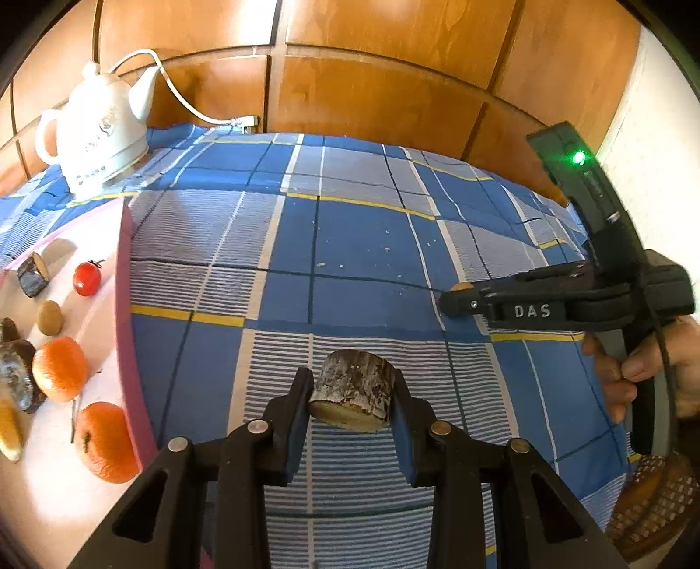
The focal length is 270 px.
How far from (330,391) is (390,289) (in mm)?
120

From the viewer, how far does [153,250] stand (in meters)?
0.176

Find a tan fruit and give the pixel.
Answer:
[461, 287]

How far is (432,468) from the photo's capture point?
0.199 feet

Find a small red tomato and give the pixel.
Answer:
(86, 279)

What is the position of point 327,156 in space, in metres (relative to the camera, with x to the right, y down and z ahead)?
(-0.028, -0.205, 0.328)

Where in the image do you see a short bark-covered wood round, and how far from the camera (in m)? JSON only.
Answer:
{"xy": [352, 401], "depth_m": 0.091}

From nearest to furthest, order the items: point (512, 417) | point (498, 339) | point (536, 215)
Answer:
point (512, 417) → point (498, 339) → point (536, 215)

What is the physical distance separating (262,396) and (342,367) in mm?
58

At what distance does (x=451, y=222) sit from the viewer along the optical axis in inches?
11.08

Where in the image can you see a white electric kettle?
(99, 135)

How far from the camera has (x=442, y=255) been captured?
24.0 cm

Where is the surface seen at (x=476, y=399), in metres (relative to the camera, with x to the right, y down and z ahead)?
(0.084, 0.061, 0.154)

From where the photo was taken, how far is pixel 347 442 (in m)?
0.125

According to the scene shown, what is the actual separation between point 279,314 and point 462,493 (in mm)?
145

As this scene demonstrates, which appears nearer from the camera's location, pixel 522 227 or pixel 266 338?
pixel 266 338

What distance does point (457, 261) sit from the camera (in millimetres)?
240

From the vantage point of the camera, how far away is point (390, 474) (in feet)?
0.384

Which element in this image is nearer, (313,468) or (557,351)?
(313,468)

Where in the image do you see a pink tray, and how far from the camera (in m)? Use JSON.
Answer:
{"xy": [124, 306], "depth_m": 0.128}

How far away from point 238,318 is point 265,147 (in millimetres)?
288

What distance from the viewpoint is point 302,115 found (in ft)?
1.230
